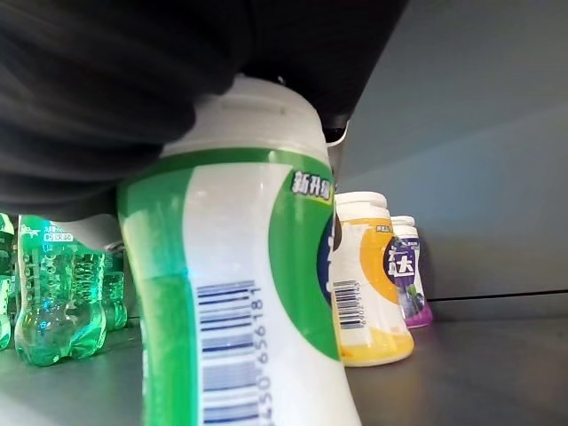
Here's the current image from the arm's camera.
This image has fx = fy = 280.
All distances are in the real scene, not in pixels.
Please give distance of the point at (313, 216) from the point at (104, 20). A rough figure will do. Reply in plain English.
=> My estimate is 5 centimetres.
How far is the point at (254, 254) from the point at (272, 109)? A rough figure will do. Reply in plain English.
=> About 3 centimetres, straight-line.
Of the point at (308, 159) and the point at (131, 385), which sits deeper in the scene? Reply in plain English.
=> The point at (131, 385) is further.
What depth does the camera see the point at (313, 216) at? A rough figure will do. Reply in plain English.
=> Around 7 centimetres.
Is the point at (104, 20) nearer the camera than the point at (85, 201) is? Answer yes or no.
=> yes
How far away does the point at (272, 109) sit from the point where this was shot? A rough figure will do. Reply in plain English.
=> Roughly 6 centimetres from the viewpoint.
Range to the point at (254, 254)? A rough figure will do. Reply in plain English.
=> It's 6 centimetres away.
